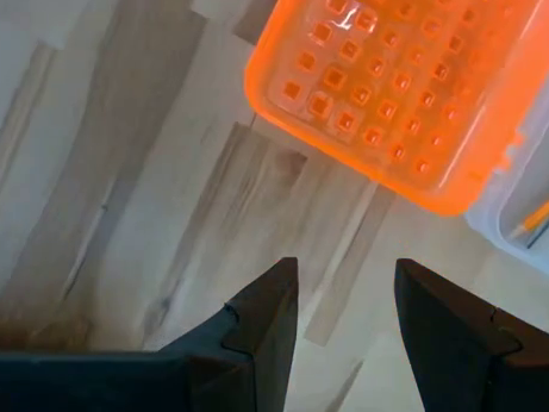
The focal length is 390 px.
which is nearer, the spot at pixel (339,233) or the spot at pixel (412,324) spot at pixel (412,324)
The spot at pixel (189,180) — depth (mm)? Number only. 212
What's the camera depth reading for the spot at pixel (23,187) (mm)? Number only. 207
I'd like to know the distance between the spot at pixel (23,187) and the spot at pixel (189,180). Report lengths in mm. Number only. 81
In this picture, how far from the camera is the spot at pixel (49,203) (mm)? Number only. 209
Where along the depth axis is the spot at pixel (297,199), counting from the camera (mm)? Number only. 217
how about the spot at pixel (254,239), is it farther than 400 mm from the camera no
